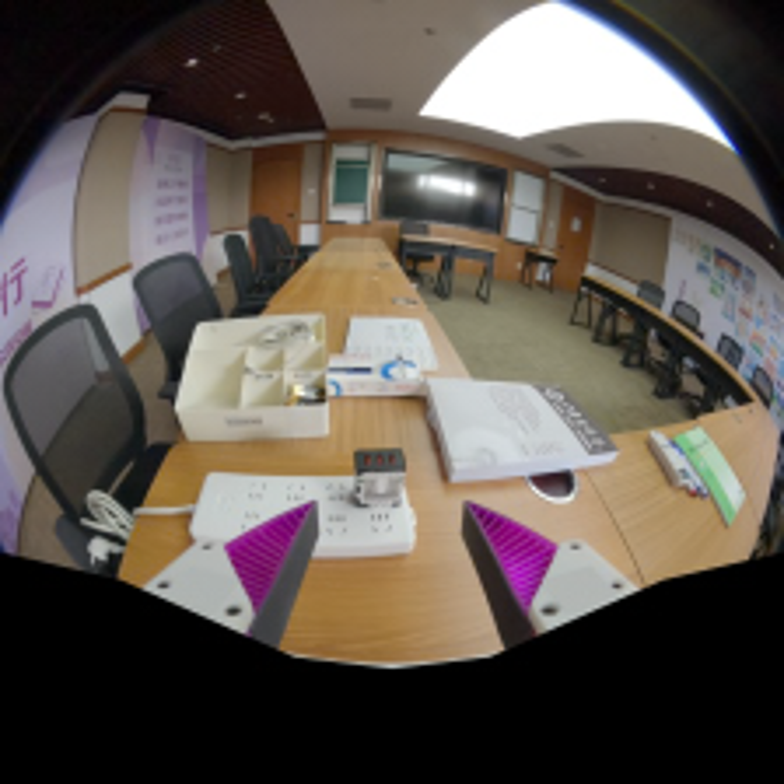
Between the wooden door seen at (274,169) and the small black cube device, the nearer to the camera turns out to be the small black cube device.
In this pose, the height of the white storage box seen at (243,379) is 0.105 metres.
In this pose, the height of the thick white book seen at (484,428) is 0.027 metres.
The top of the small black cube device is 0.084 metres above the table.
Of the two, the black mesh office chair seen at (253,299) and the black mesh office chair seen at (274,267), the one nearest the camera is the black mesh office chair seen at (253,299).
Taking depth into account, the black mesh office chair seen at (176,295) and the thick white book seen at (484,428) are 1.180 metres apart.
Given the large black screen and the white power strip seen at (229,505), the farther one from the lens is the large black screen.
